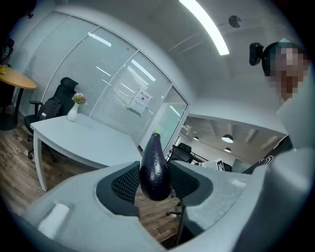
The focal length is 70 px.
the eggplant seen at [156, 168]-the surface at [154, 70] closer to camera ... the eggplant seen at [156, 168]
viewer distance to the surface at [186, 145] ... 1.79 m
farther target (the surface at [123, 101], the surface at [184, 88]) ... the surface at [184, 88]
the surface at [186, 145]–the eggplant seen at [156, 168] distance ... 1.92 m
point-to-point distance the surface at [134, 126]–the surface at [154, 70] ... 1.34 m
